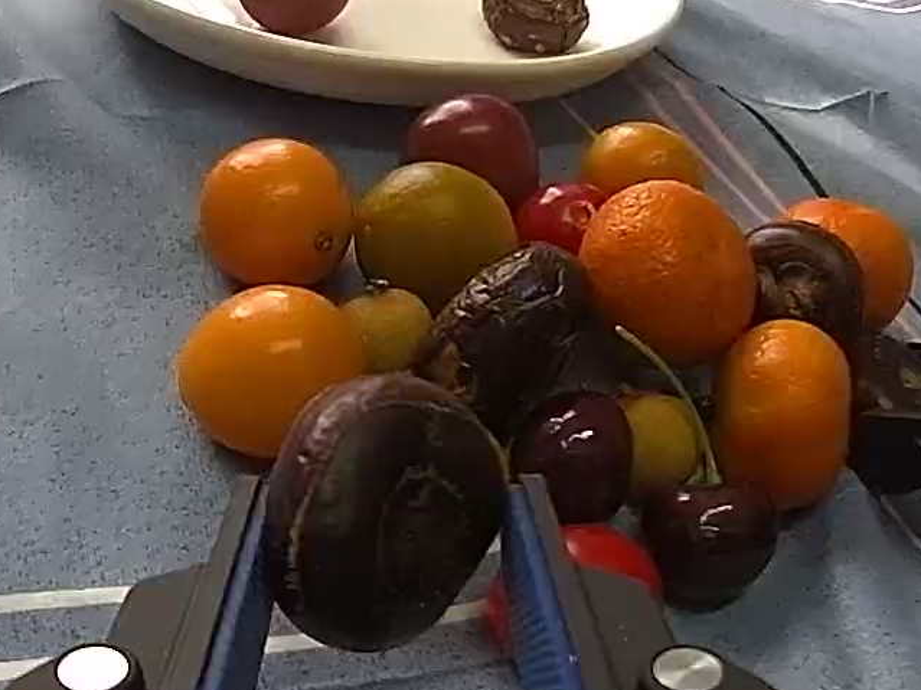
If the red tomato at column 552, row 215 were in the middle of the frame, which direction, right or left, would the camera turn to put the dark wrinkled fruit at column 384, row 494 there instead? left
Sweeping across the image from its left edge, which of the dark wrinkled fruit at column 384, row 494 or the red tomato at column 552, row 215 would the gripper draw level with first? the dark wrinkled fruit
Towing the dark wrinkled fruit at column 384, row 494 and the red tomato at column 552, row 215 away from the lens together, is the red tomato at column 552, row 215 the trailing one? no
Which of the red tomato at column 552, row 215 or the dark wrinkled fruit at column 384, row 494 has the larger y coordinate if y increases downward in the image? the dark wrinkled fruit
